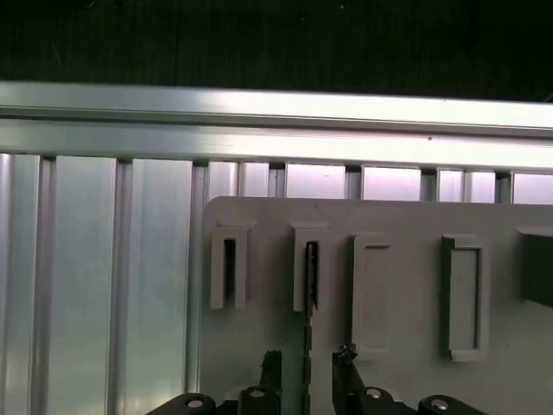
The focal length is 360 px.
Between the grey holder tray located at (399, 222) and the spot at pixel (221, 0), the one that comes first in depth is the grey holder tray located at (399, 222).
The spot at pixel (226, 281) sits 0.16 m from the camera.
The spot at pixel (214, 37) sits 1.01 m from the camera.
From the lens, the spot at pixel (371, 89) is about 1.01 m away.
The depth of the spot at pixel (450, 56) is 1.02 m.
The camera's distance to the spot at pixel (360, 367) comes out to 0.18 m.
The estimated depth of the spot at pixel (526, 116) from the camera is 0.19 m.
